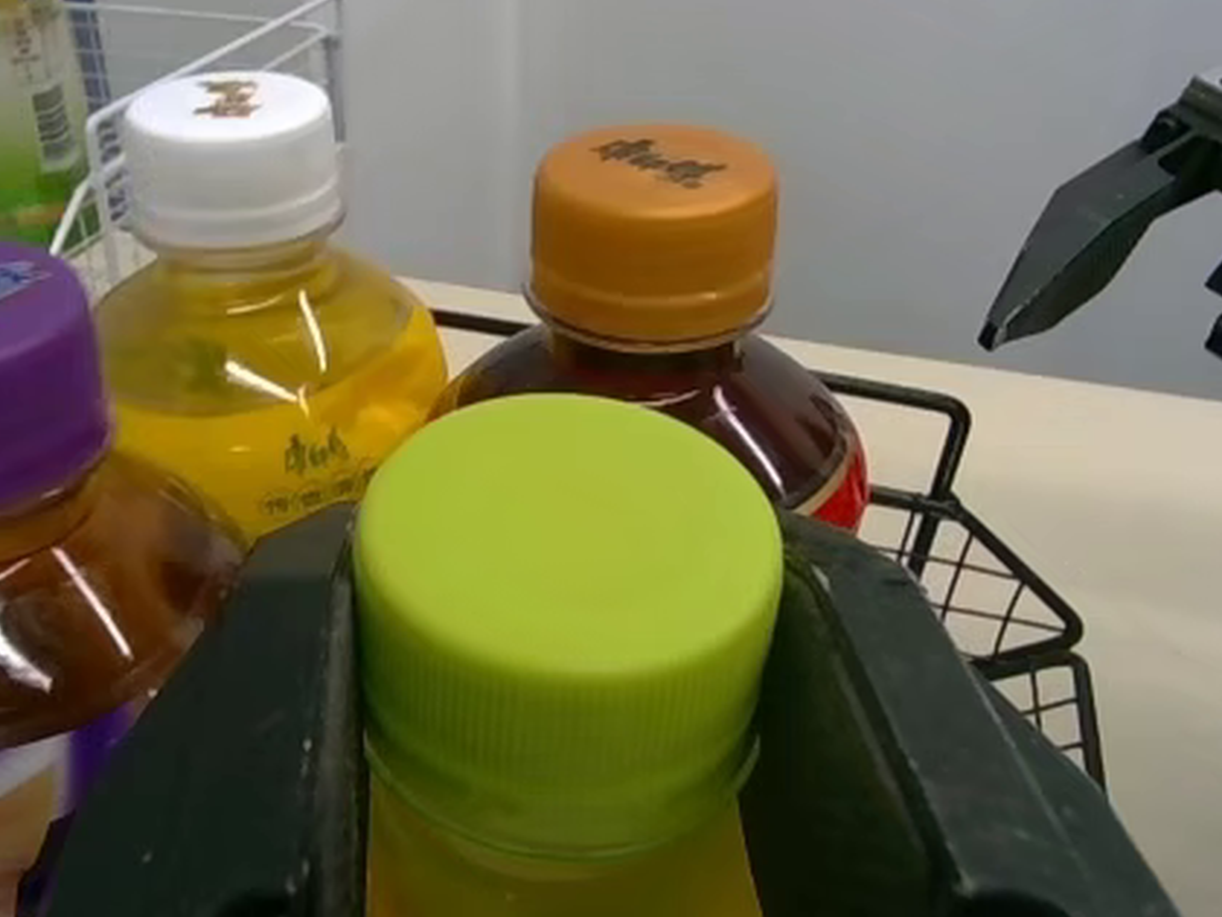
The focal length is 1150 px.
If the yellow bottle at (272, 365) were packed so it is in the same image column as the lime cap at (568, 569), would that mean pushing it right?
yes

Imagine walking toward the camera from a point far beyond both objects along its line of sight. Which would you reach second, the lime cap at (568, 569) or the yellow bottle at (272, 365)?
the lime cap

If the gripper traveled in a straight line from the camera to each object, which trip would be longer, the orange cap at (653, 216) or the lime cap at (568, 569)?
the orange cap

If someone viewed this photo upside down, would the yellow bottle at (272, 365) look lower than the orange cap at (653, 216) to them?
no

If the white cap at (234, 152) should be pushed away from the orange cap at (653, 216), do the fingers go on its right or left side in the camera image?
right

